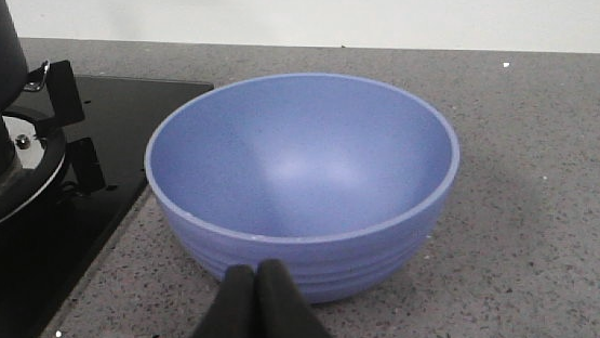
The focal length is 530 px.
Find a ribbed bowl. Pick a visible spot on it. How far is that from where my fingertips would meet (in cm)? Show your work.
Where the fingertips would meet: pixel (262, 301), depth ≈ 11.7 cm
Ribbed bowl: pixel (323, 173), depth ≈ 32.5 cm
Ahead = object depth − fingertip depth = 32.5 − 11.7 = 20.8 cm
Right of the fingertips ≈ 3.9 cm
Down from the fingertips ≈ -2.2 cm
Straight-line distance = √(ahead² + right² + down²) = √(20.8² + 3.9² + (-2.2)²) = 21.3 cm
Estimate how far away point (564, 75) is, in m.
0.443
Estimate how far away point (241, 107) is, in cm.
31.7
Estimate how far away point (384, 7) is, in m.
0.510
